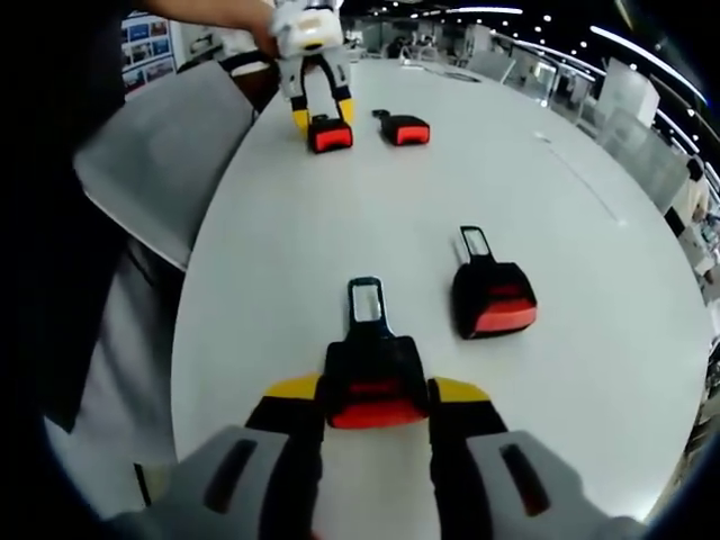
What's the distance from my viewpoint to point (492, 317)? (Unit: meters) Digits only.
0.120
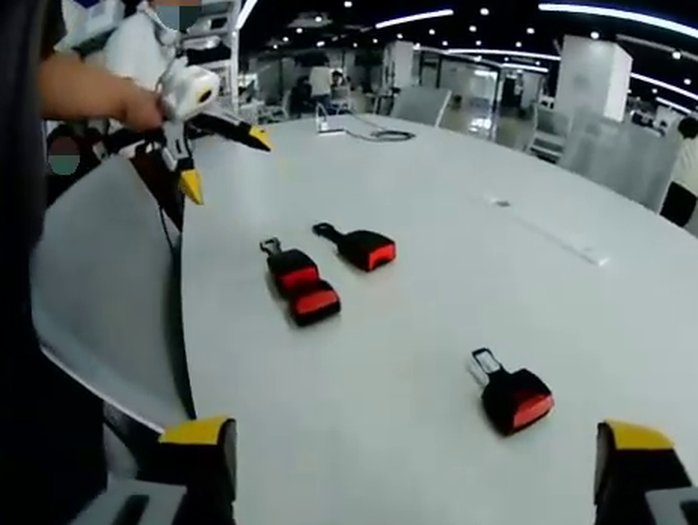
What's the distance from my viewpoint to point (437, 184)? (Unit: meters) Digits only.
0.708
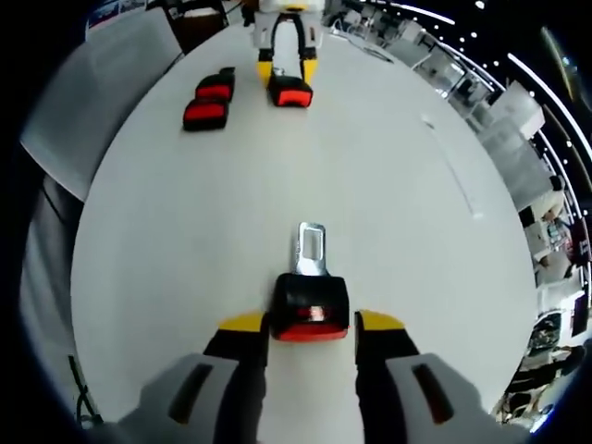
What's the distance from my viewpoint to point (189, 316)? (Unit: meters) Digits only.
0.115
